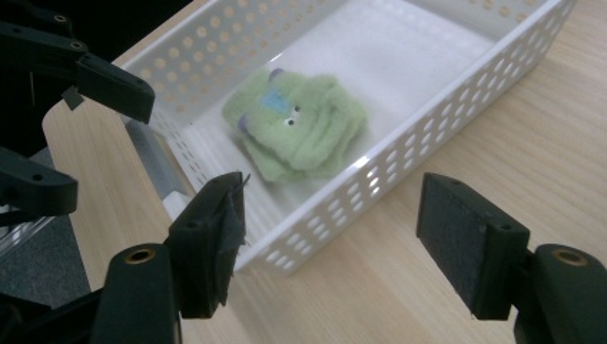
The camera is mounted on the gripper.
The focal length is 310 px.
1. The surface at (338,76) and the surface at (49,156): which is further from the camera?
the surface at (49,156)
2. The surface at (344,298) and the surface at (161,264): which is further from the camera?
the surface at (344,298)
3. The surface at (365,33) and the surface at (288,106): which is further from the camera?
the surface at (365,33)
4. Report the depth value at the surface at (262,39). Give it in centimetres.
31 cm
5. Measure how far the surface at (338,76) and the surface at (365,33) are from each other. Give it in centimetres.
6 cm
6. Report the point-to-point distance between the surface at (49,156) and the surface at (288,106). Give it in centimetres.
153 cm
